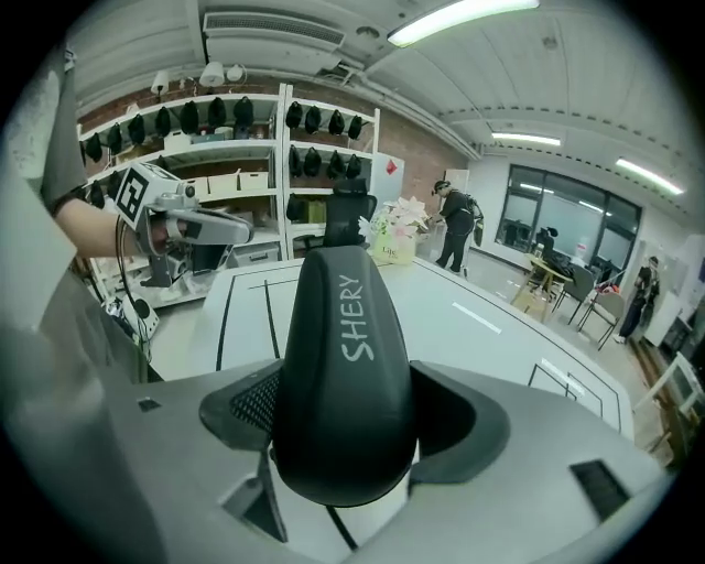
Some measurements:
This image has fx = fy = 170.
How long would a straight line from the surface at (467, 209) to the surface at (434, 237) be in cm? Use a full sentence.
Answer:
Between the surface at (467, 209) and the surface at (434, 237), the distance is 103.0 centimeters.
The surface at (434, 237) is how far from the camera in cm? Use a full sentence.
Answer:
From where the picture was taken, the surface at (434, 237) is about 299.5 centimeters away.
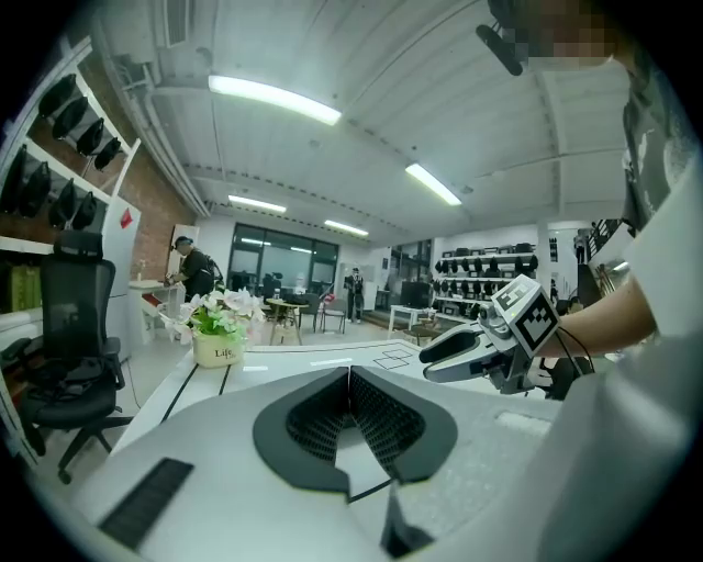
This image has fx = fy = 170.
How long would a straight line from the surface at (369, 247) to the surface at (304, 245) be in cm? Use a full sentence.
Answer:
Between the surface at (369, 247) and the surface at (304, 245), the distance is 195.5 centimeters.
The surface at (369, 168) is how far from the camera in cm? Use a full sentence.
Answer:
From where the picture was taken, the surface at (369, 168) is about 228.0 centimeters away.
